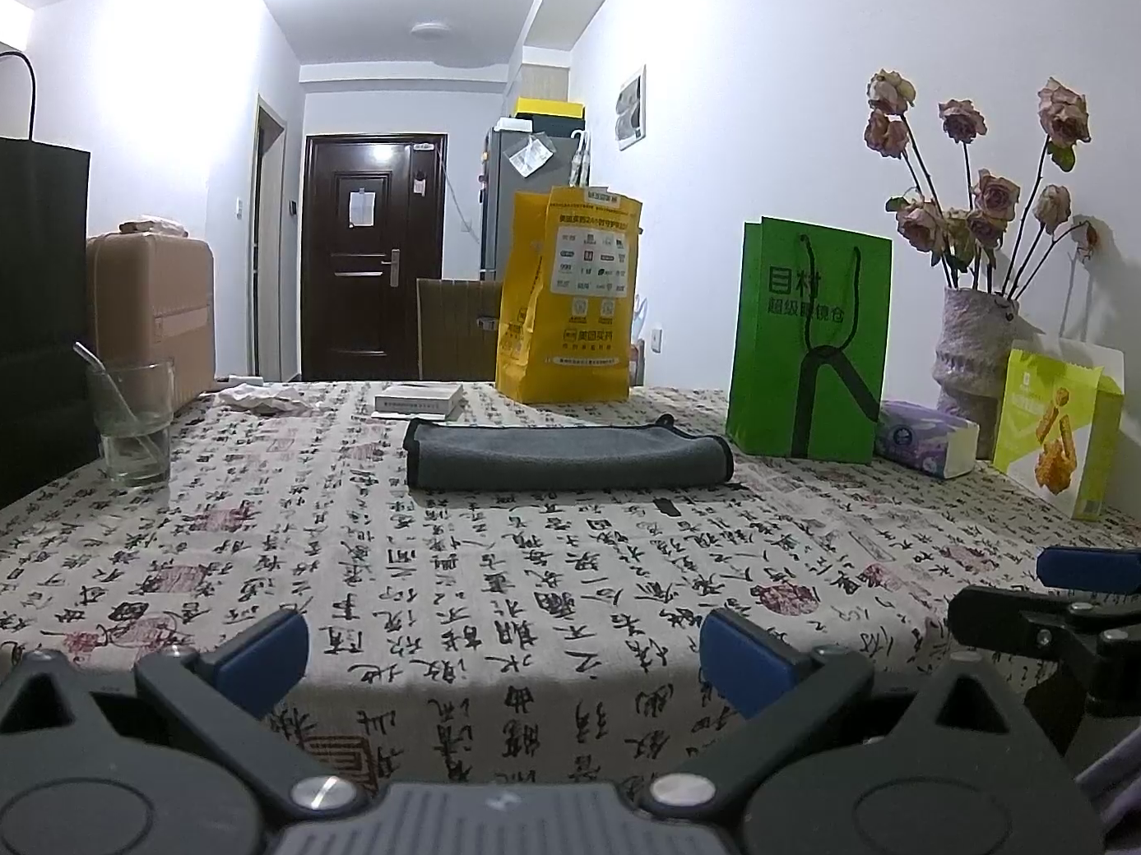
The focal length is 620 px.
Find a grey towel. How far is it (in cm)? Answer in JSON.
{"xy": [657, 455], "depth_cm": 53.0}
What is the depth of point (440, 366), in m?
1.544
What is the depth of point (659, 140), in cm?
212.7
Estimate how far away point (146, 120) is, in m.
2.340
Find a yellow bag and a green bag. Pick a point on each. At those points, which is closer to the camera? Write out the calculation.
Yellow bag: at (571, 277), depth ~ 80.1 cm
Green bag: at (813, 307), depth ~ 60.4 cm
Comparison: 60.4 < 80.1
Answer: green bag
